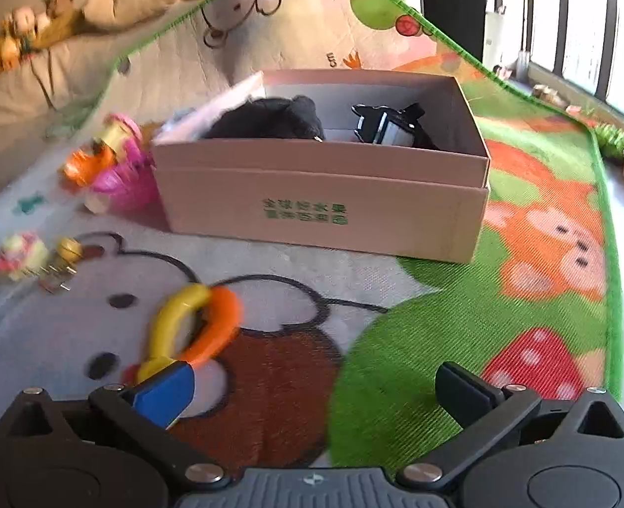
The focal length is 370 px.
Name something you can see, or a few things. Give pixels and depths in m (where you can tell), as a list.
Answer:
- cardboard box (323, 204): 0.204 m
- yellow-and-orange ring toy (194, 329)
- sofa (10, 90)
- play mat (482, 319): 0.175 m
- black plush (273, 122): 0.227 m

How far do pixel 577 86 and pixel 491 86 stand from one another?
266.2 centimetres

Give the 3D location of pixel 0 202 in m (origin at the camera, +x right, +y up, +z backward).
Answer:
(-0.385, 0.072, -0.335)

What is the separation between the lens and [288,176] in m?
0.198

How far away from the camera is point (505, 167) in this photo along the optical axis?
0.991ft

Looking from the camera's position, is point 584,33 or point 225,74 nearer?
point 225,74

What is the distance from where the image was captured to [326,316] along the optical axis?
7.30 inches

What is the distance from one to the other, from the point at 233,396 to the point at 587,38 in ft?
10.785

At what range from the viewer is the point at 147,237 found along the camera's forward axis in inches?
9.95

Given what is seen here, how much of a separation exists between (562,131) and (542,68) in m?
3.096

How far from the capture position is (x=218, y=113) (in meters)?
0.278

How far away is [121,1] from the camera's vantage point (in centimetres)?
93.8

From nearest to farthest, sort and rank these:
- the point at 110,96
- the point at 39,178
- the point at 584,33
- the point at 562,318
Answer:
the point at 562,318 → the point at 39,178 → the point at 110,96 → the point at 584,33

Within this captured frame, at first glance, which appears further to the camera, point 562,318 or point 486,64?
point 486,64

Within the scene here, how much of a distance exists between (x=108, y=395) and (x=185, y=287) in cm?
11.9

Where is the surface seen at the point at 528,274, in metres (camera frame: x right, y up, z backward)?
(0.131, -0.011, -0.198)

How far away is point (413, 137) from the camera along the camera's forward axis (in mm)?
294

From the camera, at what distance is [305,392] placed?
5.99 inches
